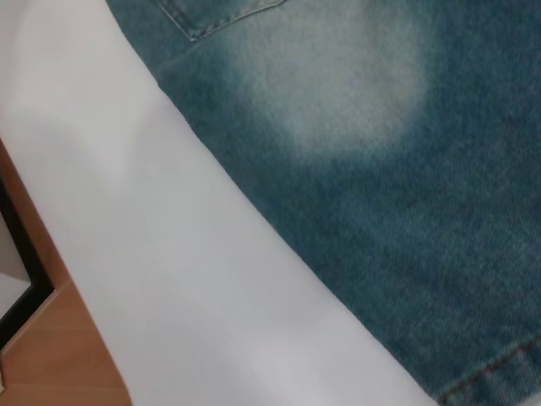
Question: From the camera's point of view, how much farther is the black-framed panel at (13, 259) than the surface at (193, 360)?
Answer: 42.4 inches

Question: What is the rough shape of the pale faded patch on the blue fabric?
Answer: The faded patch is roughly round with soft, blurry edges.

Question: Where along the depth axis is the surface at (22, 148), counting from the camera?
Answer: 15.3 inches

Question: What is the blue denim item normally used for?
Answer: Wearing as clothing

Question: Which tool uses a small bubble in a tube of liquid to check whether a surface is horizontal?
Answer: A spirit level uses a bubble to check whether a surface is horizontal.

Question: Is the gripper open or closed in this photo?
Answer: It can't be told, because no part of the gripper is in view.

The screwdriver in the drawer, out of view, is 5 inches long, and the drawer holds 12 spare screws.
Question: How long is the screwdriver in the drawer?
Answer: 5 inches

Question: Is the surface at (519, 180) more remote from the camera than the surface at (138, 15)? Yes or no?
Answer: no

